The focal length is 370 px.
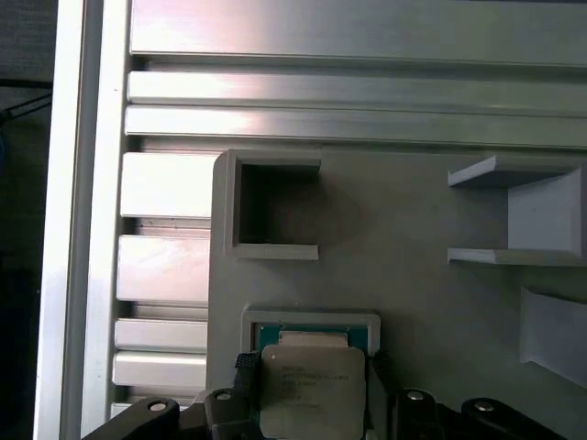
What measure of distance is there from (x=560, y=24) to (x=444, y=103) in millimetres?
68

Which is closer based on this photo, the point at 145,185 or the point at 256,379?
the point at 256,379

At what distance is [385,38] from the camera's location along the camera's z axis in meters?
0.174

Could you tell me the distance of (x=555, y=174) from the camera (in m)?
0.132

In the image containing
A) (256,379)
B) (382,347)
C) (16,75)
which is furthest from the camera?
(16,75)

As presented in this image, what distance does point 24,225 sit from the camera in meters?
1.019

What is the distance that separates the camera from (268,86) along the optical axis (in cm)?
17.5

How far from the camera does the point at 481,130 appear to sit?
6.73 inches

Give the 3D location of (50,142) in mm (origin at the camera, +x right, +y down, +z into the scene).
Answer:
(-116, -39, 174)

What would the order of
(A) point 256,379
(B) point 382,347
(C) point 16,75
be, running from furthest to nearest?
1. (C) point 16,75
2. (B) point 382,347
3. (A) point 256,379

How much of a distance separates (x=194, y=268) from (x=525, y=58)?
0.612 feet

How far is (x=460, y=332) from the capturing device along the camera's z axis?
0.161 metres

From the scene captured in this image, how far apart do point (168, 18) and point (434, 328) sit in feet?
0.631

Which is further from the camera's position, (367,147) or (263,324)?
(367,147)

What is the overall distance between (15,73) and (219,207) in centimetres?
125.9

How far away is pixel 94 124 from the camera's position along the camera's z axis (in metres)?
0.177

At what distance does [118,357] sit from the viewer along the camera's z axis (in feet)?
0.560

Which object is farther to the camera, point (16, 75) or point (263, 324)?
point (16, 75)

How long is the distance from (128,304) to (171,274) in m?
0.027

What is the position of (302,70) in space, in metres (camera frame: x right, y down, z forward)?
(0.005, -0.074, 0.176)

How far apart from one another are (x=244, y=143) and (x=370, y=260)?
0.080 meters

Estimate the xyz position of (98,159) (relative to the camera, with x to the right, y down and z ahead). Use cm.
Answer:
(-9.3, -3.1, 17.4)

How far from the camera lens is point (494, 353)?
0.161 metres
